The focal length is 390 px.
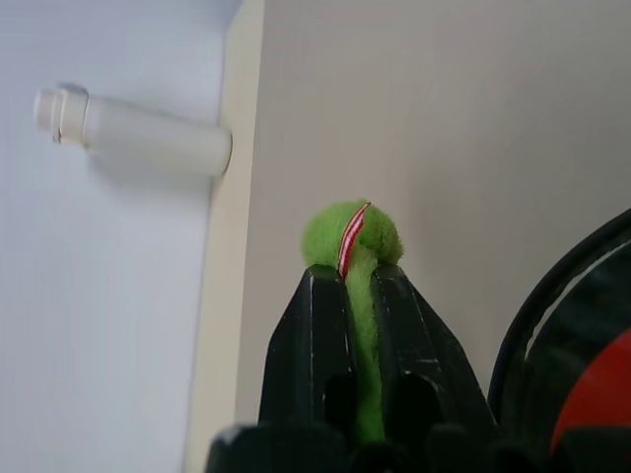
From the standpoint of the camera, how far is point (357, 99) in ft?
0.923

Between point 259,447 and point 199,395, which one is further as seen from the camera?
point 199,395

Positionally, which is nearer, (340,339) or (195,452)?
(340,339)

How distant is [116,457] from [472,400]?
2.025 ft

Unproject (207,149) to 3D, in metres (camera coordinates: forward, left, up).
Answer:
(0.513, 0.143, 0.118)

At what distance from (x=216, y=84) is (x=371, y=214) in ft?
1.983

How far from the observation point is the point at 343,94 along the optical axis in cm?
29.9

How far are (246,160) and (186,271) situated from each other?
0.698 feet

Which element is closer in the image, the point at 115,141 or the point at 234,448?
the point at 234,448

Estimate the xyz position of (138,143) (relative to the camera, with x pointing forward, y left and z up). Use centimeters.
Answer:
(46.2, 21.3, 11.4)

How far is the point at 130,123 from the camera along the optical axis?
0.448 m

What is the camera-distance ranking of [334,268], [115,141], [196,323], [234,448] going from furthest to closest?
[196,323]
[115,141]
[334,268]
[234,448]

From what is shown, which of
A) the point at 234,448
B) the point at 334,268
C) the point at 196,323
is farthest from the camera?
the point at 196,323

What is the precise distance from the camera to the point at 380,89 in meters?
0.259

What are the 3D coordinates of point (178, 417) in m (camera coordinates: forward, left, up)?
(0.566, 0.201, -0.264)

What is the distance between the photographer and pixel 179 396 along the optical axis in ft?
1.860

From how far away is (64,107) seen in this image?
0.397 meters

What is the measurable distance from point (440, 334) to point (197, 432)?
0.537m

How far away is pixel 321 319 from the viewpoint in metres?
0.066

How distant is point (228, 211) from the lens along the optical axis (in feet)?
1.705

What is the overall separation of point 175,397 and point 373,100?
0.508m

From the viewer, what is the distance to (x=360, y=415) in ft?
0.207
